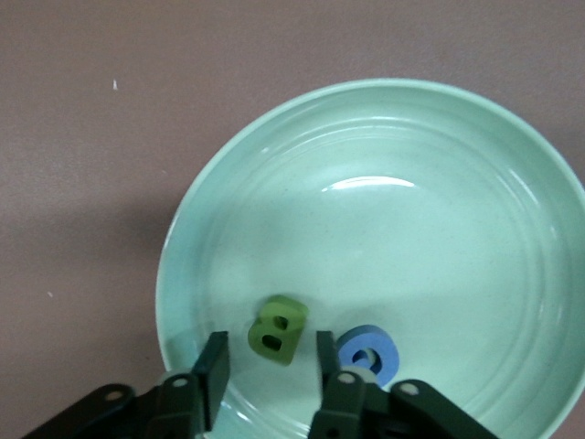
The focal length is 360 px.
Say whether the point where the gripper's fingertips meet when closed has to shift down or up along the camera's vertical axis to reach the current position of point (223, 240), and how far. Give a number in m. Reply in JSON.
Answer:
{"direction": "up", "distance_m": 0.051}

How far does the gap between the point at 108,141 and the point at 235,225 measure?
0.240 feet

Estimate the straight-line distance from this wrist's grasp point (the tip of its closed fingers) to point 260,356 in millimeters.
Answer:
18

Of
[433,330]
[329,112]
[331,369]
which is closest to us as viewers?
[331,369]

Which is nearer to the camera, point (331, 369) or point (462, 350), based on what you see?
point (331, 369)

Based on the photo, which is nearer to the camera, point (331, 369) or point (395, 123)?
point (331, 369)

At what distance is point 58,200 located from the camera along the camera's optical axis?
17.1 centimetres

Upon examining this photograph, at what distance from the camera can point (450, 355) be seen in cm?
17.9

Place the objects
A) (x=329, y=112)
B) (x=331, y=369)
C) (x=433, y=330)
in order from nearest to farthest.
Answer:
(x=331, y=369), (x=329, y=112), (x=433, y=330)

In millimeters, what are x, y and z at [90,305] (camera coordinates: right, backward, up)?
(-104, -178, -43)

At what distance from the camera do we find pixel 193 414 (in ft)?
0.304

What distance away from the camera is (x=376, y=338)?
17.5 cm

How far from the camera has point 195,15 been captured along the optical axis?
0.529 ft

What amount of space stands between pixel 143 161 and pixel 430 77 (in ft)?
0.465

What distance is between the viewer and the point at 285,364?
0.558 feet

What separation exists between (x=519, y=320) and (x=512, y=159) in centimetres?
8.0

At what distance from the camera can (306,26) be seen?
0.532ft

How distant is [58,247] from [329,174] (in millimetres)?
139

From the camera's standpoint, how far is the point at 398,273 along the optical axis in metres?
0.174

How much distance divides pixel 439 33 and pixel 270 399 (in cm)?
19.6

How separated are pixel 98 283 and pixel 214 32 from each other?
13.4cm

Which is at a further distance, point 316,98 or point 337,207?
point 337,207

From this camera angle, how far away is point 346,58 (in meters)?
0.164

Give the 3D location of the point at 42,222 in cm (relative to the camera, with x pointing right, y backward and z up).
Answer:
(-12.4, -17.3, -0.1)

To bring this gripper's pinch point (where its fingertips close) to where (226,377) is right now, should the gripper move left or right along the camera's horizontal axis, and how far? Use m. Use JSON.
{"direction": "left", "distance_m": 0.019}

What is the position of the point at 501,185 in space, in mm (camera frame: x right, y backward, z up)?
(96, -164, 17)

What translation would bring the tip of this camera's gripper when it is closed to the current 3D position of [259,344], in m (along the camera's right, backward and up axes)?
(-0.006, -0.007, 0.000)
